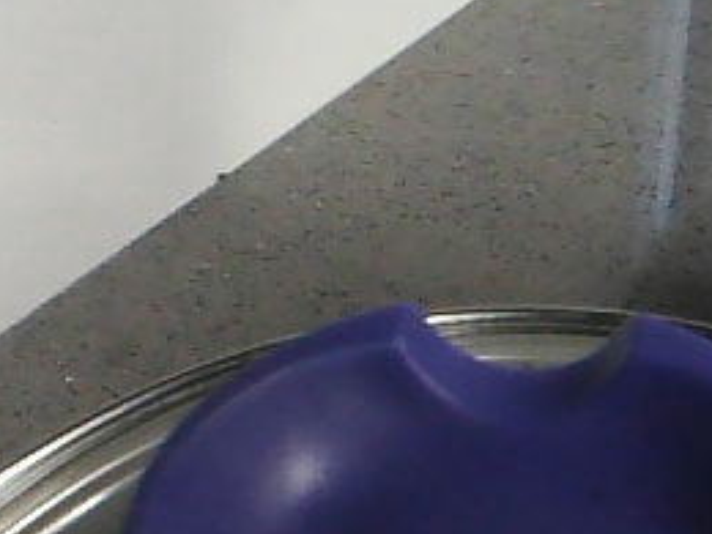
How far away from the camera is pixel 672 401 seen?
0.107 metres

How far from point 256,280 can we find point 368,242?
4.2 cm

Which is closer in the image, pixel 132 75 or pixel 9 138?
pixel 9 138

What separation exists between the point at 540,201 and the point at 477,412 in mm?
384

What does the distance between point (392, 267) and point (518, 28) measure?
6.75 inches

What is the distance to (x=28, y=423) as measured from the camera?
415 millimetres

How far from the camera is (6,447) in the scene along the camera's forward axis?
40.8 cm

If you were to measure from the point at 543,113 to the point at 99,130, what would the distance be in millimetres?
178

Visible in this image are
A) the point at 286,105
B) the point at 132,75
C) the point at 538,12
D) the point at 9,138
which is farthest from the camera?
the point at 538,12

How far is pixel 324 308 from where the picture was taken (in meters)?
0.447

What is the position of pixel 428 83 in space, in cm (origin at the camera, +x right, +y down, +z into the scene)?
(3.0, -7.6, 55.6)

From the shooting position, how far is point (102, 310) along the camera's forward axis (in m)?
0.454

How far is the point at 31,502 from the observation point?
0.593 feet

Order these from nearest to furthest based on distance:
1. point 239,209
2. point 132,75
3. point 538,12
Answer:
point 132,75
point 239,209
point 538,12

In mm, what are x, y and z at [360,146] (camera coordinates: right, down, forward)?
(2, -47, 522)

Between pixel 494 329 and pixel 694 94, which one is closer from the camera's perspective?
pixel 494 329

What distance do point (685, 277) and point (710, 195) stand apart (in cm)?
4.9

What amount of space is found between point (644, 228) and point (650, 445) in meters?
0.375

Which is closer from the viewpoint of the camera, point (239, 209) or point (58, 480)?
point (58, 480)

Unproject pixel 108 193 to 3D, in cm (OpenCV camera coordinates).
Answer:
(-8.3, -2.5, 46.7)

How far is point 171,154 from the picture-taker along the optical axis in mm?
485

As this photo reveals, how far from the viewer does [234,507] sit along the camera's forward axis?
4.19 inches

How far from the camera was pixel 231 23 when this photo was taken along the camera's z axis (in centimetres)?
48.6
